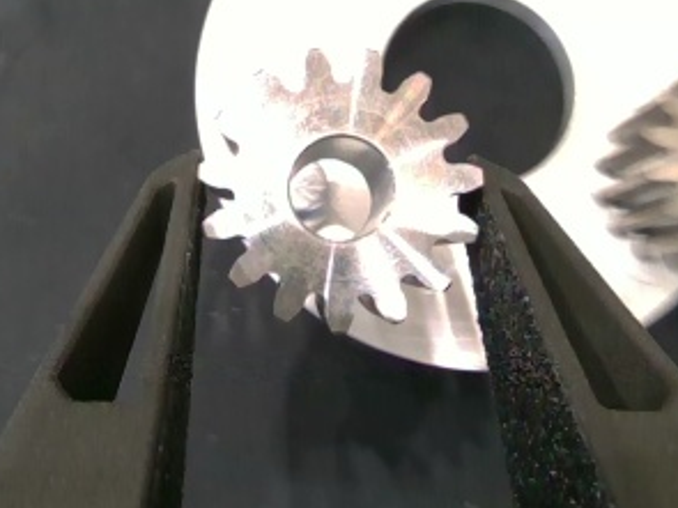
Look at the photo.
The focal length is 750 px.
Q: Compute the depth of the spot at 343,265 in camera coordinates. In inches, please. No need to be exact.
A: Looks like 4in.
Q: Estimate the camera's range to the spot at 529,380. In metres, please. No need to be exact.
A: Roughly 0.09m from the viewpoint.
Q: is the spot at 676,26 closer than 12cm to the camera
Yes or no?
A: No.
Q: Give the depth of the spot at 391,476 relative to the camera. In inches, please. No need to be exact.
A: Maybe 7in.
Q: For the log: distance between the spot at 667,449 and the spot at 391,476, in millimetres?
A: My estimate is 117mm.
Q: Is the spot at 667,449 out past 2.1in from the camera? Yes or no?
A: Yes.
